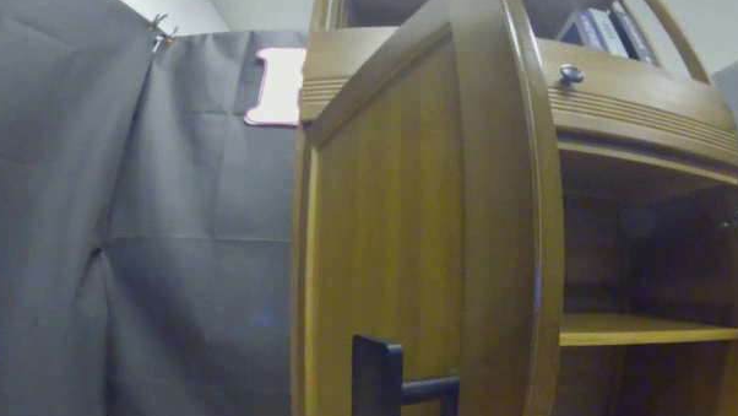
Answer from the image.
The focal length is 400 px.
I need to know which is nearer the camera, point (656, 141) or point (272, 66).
Point (656, 141) sits closer.

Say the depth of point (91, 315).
0.713 meters from the camera.

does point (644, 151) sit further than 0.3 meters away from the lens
yes

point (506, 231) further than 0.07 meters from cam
yes

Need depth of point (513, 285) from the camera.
The camera is 0.122 meters from point (513, 285).

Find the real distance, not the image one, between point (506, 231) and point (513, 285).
About 0.021 meters.

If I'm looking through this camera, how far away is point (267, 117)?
Somewhere near 1.105 meters.

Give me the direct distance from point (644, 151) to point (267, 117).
Best guess: 0.963 meters.

